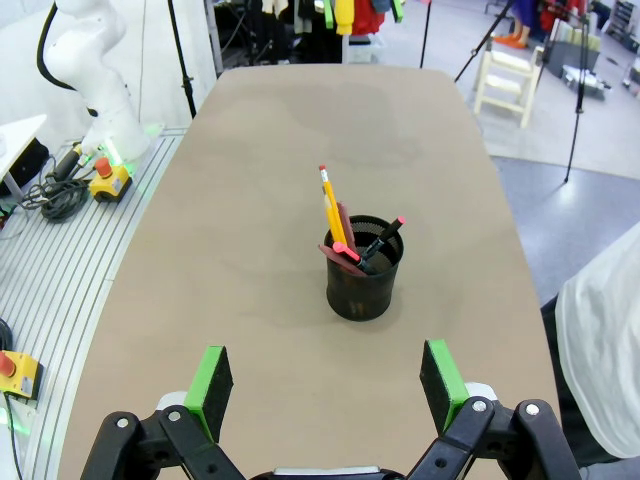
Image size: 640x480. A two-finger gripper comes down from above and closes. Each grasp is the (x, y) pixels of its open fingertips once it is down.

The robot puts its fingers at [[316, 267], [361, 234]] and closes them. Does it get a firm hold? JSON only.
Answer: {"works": true}

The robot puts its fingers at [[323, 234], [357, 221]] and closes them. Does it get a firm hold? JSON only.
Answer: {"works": true}

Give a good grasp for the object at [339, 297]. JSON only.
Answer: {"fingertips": [[323, 228], [405, 235]]}

